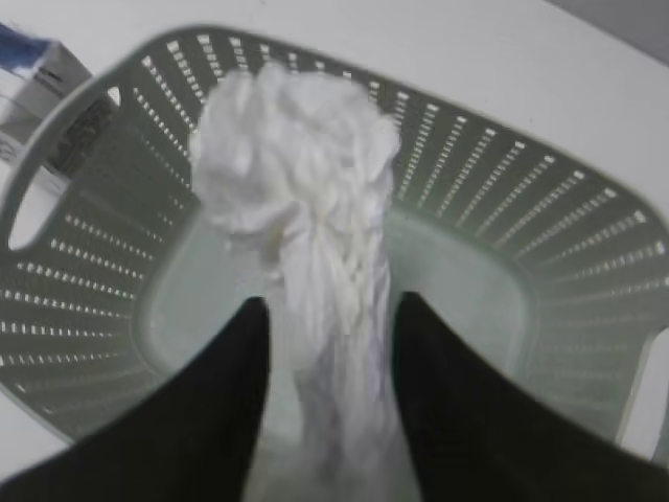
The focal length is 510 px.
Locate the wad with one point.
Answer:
[298,200]

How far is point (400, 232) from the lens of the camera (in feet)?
0.83

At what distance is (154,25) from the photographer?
1.004 feet

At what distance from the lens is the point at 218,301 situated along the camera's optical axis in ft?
0.82

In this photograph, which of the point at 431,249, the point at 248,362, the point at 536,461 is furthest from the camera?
the point at 431,249

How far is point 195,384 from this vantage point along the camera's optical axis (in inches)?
3.23

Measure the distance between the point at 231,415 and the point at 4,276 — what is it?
0.439 feet

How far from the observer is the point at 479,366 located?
87mm

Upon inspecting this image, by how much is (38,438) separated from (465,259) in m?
0.22

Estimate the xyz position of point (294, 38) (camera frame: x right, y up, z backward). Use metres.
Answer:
(-0.024, 0.109, -0.290)

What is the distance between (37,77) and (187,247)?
121 mm

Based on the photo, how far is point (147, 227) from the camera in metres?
0.24

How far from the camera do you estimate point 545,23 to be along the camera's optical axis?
27.5 cm

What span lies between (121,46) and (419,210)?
0.658 feet

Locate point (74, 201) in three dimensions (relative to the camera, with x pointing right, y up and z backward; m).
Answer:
(-0.102, 0.012, -0.201)

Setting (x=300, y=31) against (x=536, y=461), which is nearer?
(x=536, y=461)

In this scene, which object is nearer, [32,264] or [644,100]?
[32,264]

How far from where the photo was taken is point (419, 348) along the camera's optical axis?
3.77 inches
